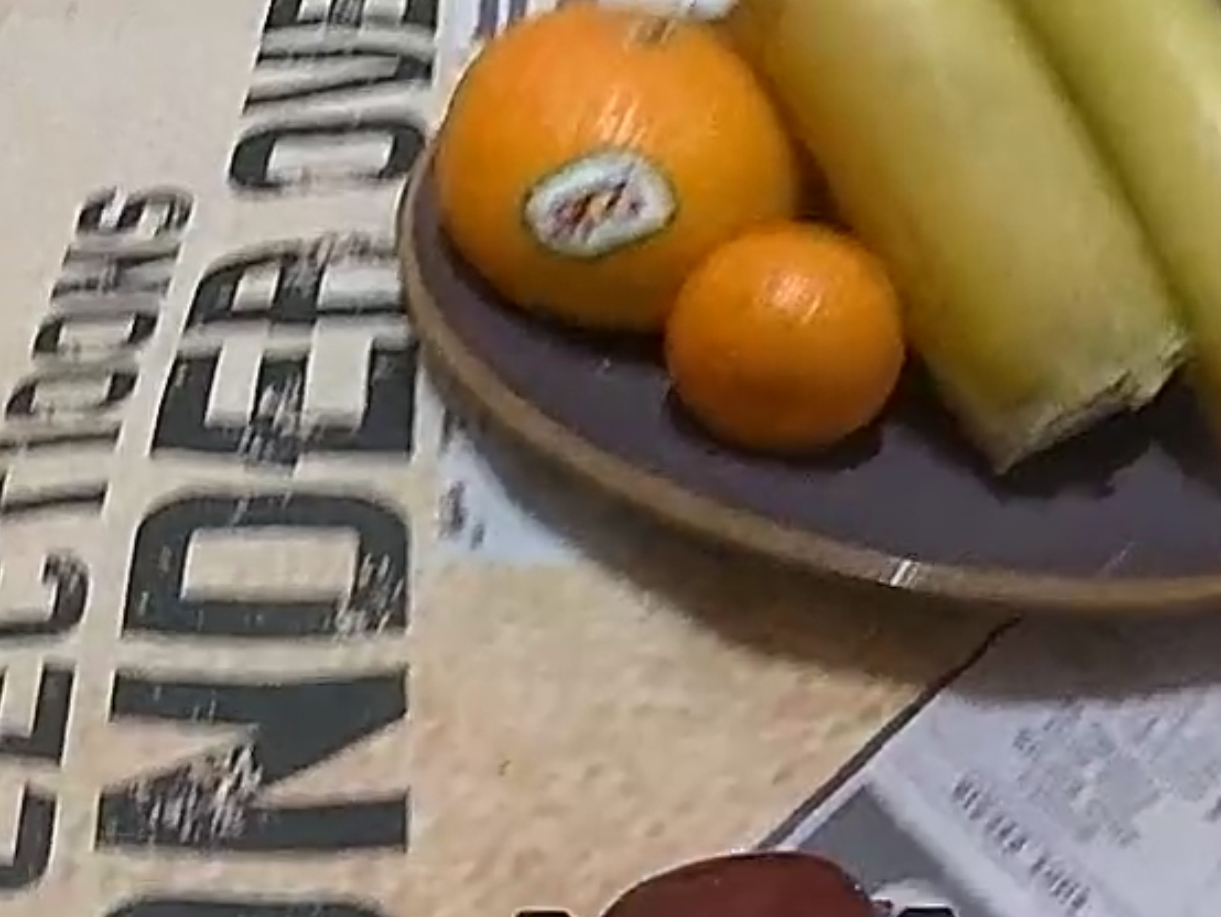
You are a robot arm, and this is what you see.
With x increasing rightward, is the step dx from the image centre to the dark plate at x=1127, y=514 positive?
Answer:
yes
The dark plate at x=1127, y=514 would fall on which page of a book spread, right or left, if the image is printed as-is?
Answer:
right
